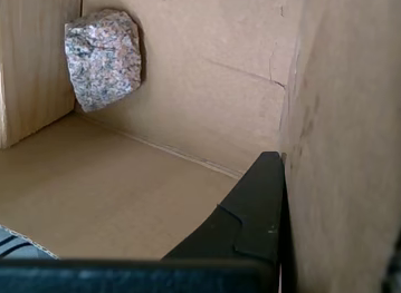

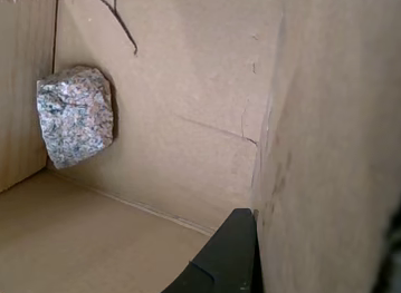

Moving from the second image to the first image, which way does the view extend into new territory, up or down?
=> Down.
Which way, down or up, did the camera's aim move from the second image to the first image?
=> Down.
